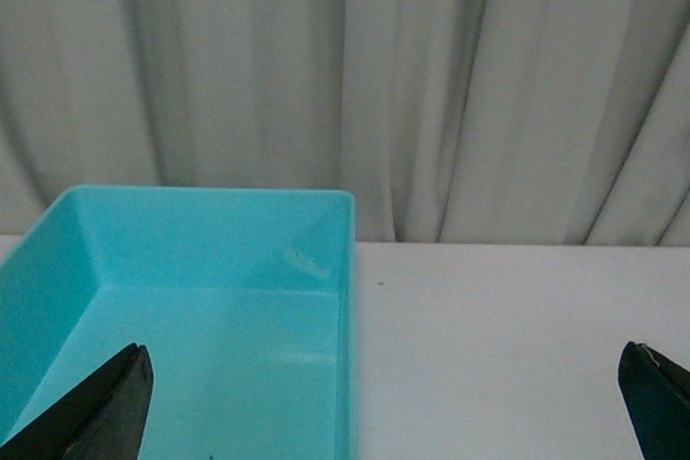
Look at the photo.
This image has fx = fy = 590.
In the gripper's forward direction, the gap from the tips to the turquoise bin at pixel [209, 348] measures 265 millimetres.
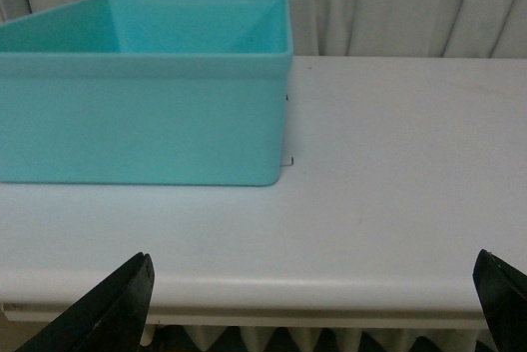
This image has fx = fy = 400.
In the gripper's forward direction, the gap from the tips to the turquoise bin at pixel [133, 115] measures 199 millimetres.
